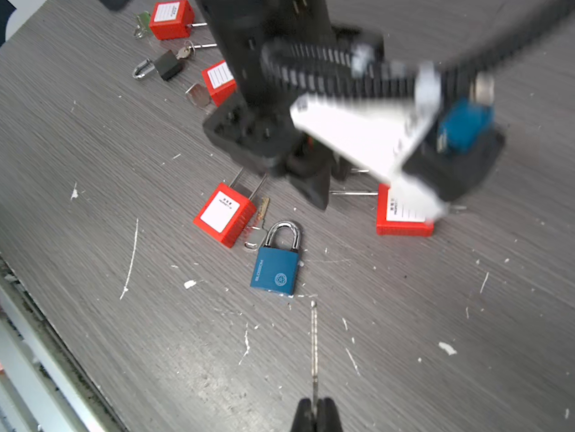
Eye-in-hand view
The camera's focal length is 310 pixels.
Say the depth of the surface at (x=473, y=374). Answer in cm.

Approx. 20.5 cm.

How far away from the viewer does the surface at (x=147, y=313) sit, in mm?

Approx. 299 mm.

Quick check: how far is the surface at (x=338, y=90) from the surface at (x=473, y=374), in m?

Approx. 0.208 m.

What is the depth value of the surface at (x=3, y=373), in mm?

Approx. 323 mm.

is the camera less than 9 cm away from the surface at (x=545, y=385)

No.

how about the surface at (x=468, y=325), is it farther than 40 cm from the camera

No.

